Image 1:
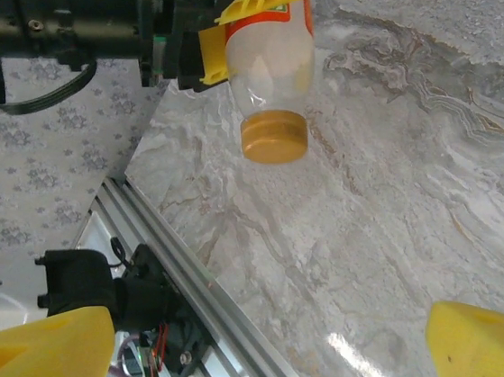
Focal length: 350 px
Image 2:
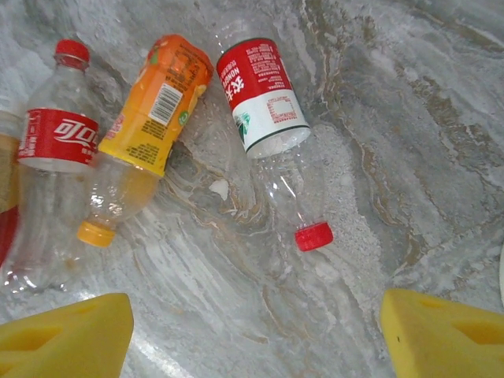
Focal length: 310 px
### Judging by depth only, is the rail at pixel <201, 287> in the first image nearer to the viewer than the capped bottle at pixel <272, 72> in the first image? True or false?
false

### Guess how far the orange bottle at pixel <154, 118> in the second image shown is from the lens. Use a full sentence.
In camera coordinates, the orange bottle at pixel <154, 118> in the second image shown has a depth of 27.1 cm.

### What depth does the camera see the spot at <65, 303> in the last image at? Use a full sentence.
The spot at <65, 303> in the last image is at a depth of 30.5 cm.

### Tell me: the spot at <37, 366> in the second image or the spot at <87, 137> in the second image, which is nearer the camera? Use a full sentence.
Of the spot at <87, 137> in the second image and the spot at <37, 366> in the second image, the one nearer the lens is the spot at <37, 366> in the second image.

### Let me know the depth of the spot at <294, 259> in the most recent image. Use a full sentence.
The spot at <294, 259> in the most recent image is at a depth of 30.0 cm.

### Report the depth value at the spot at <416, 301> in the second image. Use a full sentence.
Looking through the camera, the spot at <416, 301> in the second image is about 8.0 cm away.

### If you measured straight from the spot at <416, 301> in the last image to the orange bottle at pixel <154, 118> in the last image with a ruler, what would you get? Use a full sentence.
The straight-line distance between the spot at <416, 301> in the last image and the orange bottle at pixel <154, 118> in the last image is 24.8 cm.

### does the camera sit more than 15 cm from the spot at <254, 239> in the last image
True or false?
true

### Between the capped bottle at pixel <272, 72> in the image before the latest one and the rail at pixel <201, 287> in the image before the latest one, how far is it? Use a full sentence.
distance from the rail at pixel <201, 287> in the image before the latest one to the capped bottle at pixel <272, 72> in the image before the latest one is roughly 29.2 cm

